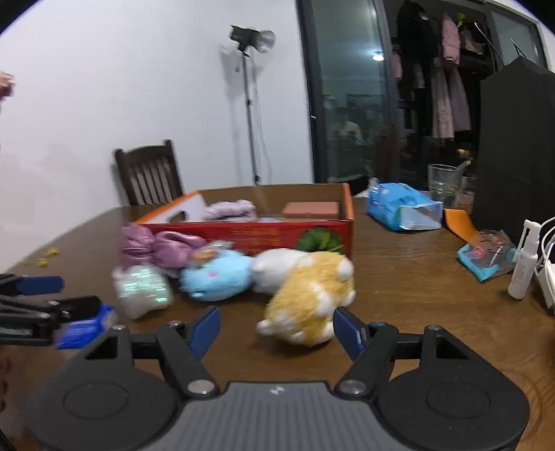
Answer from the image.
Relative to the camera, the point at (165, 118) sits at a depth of 111 centimeters.
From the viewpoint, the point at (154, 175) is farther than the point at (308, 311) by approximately 85 centimeters.
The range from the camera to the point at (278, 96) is 162 centimeters.
